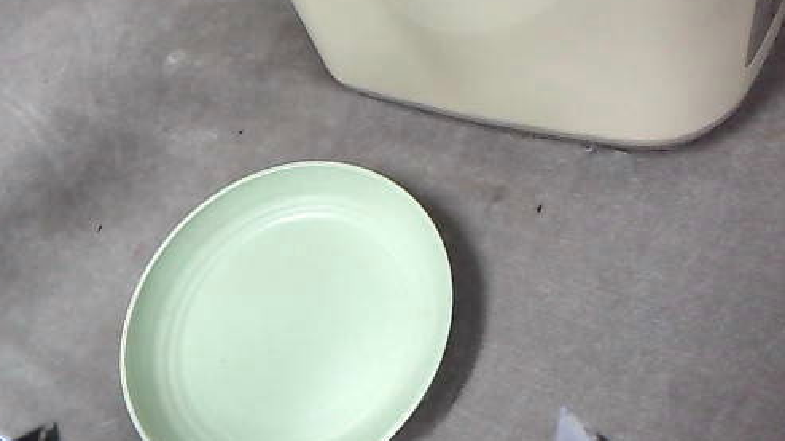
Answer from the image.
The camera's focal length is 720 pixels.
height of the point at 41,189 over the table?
Its height is 0.00 meters.
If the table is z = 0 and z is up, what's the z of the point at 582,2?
Its height is 0.11 meters.
